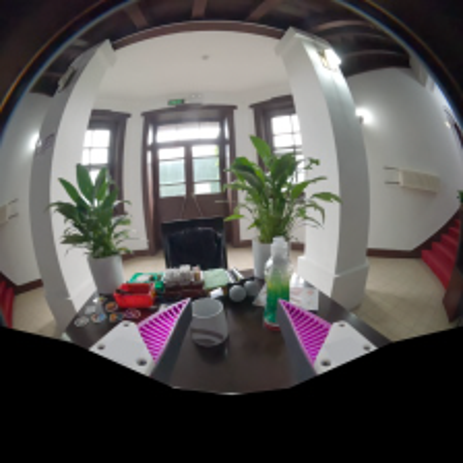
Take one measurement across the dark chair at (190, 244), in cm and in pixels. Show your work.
Real span ~ 37.9 cm
Edges: (164, 247), (224, 242)
Apparent span = sqrt((224 - 164)**2 + (247 - 242)**2) = 60 px
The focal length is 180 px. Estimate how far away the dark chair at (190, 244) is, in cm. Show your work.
Distance from the camera = focal length * real span / apparent span = 180 * 37.9 / 60 = 113.7 cm
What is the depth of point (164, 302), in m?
0.531
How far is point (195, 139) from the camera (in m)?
3.433
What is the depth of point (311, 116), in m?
1.162
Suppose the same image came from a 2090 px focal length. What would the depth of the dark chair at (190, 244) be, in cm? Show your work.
Distance from the camera = focal length * real span / apparent span = 2090 * 37.9 / 60 = 1320.2 cm
